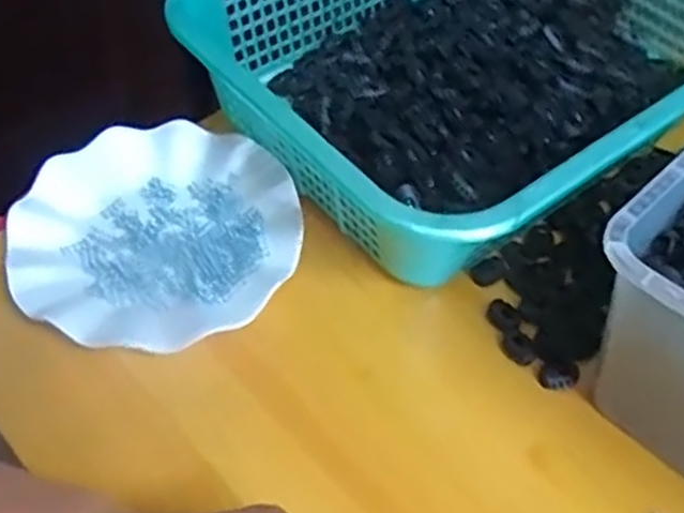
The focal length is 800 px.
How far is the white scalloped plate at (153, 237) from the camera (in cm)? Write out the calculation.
Edge pixels: (4, 237), (304, 237)
Physical size ≈ 19.8 cm
Size in pixels = 304 − 4 = 300 px
Depth = focal length × physical size / size in pixels = 800 × 19.8 / 300 = 52.8 cm
